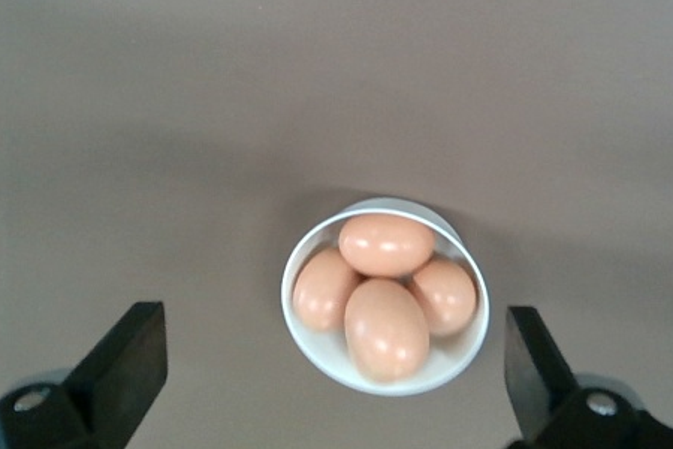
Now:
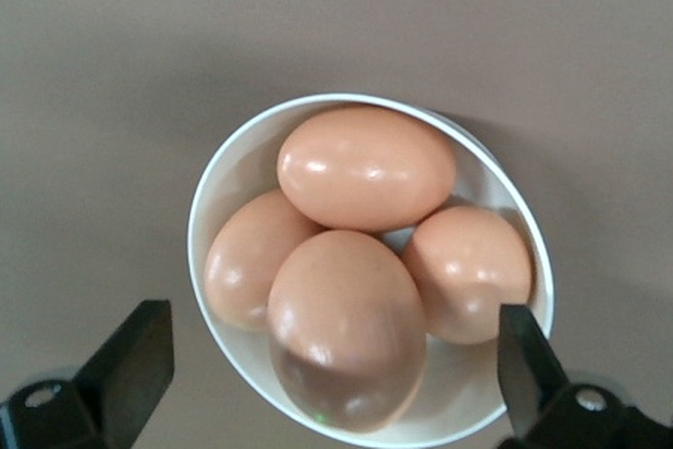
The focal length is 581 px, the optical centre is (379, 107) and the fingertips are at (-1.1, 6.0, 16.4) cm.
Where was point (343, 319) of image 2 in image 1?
[392, 328]
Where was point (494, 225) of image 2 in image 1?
[456, 271]
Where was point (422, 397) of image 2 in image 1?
[421, 364]
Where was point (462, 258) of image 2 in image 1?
[441, 291]
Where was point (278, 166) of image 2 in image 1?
[339, 242]
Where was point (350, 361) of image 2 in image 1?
[397, 349]
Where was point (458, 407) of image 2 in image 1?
[437, 368]
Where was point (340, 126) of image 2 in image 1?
[372, 221]
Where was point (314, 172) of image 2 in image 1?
[361, 246]
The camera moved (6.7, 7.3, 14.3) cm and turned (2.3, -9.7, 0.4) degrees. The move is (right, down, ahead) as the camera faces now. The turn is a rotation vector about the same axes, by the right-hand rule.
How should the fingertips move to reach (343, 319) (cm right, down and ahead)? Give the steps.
Same point in image 1: (392, 328)
Lens distortion: small
With the camera's turn undone = (392, 328) rotated by (-2.3, 9.7, -0.4) degrees = (495, 359)
Parallax in x = 495 - 343 = 152 px
Pixels from centre = 495 - 379 = 116 px
Depth = (focal length · move right - pixels from centre · move ahead) / parallax = (581 · 6.7 - 116 · 14.3) / 152 = (3892.7 - 1658.8) / 152 = 2233.9 / 152 = 14.7 cm
Right of the camera = (x - centre x) · depth / focal length = (343 - 379) · 14.7 / 581 = -0.9 cm
Down from the camera = (y - centre y) · depth / focal length = (319 - 107) · 14.7 / 581 = 5.4 cm
From the fingertips = (right, down, depth) - fingertips = (-0.9, 5.4, 14.7) - (-1.1, 6.0, 16.4) = (0.2, -0.6, -1.7) cm
If I closed now, would that point be between the fingertips? yes
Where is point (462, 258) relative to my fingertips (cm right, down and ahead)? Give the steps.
Same point in image 1: (441, 291)
Lens distortion: small
With the camera's turn undone = (441, 291) rotated by (-2.3, 9.7, -0.4) degrees = (546, 323)
Parallax in x = 546 - 462 = 84 px
Pixels from centre = 546 - 379 = 167 px
Depth = (focal length · move right - pixels from centre · move ahead) / parallax = (581 · 6.7 - 167 · 14.3) / 84 = (3892.7 - 2388.1) / 84 = 1504.6 / 84 = 17.9 cm
Right of the camera = (x - centre x) · depth / focal length = (462 - 379) · 17.9 / 581 = 2.6 cm
Down from the camera = (y - centre y) · depth / focal length = (258 - 107) · 17.9 / 581 = 4.7 cm
From the fingertips = (right, down, depth) - fingertips = (2.6, 4.7, 17.9) - (-1.1, 6.0, 16.4) = (3.7, -1.3, 1.5) cm
If I closed now, would that point be between the fingertips? no
